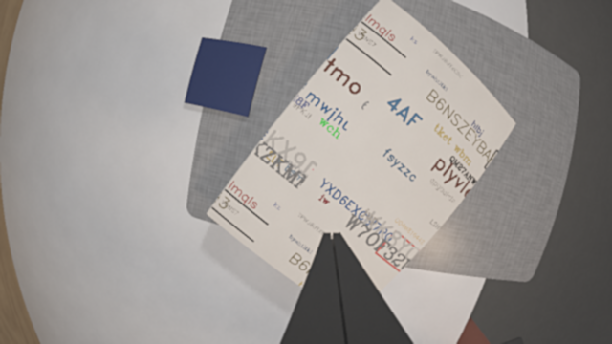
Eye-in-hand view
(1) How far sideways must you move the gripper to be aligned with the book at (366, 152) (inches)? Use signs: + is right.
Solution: 1.6
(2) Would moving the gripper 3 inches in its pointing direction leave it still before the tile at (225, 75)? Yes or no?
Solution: Yes.
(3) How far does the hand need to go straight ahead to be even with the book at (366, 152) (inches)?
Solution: 4.5
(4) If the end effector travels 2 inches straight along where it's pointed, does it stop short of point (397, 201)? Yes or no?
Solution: Yes.
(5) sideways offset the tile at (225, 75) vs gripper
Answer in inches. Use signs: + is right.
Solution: -3.3
